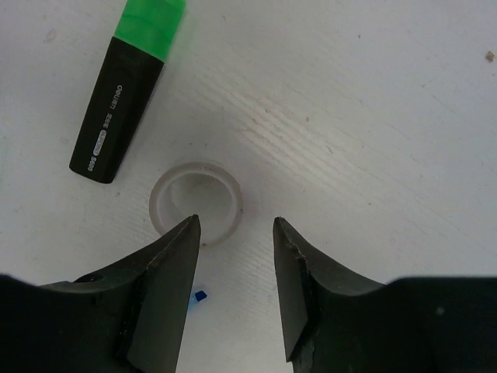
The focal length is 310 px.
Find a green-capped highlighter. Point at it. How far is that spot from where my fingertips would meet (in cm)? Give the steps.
Where the fingertips would meet: at (235, 224), depth ≈ 14.9 cm
Green-capped highlighter: at (128, 97), depth ≈ 15.4 cm
Ahead = object depth - fingertip depth = 15.4 - 14.9 = 0.5 cm
Right of the fingertips ≈ -5.5 cm
Down from the fingertips ≈ -6.4 cm
Total distance = sqrt(ahead^2 + right^2 + down^2) = sqrt(0.5^2 + (-5.5)^2 + (-6.4)^2) = 8.5 cm
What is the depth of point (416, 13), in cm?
17.4
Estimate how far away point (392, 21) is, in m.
0.17
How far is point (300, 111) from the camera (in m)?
0.18
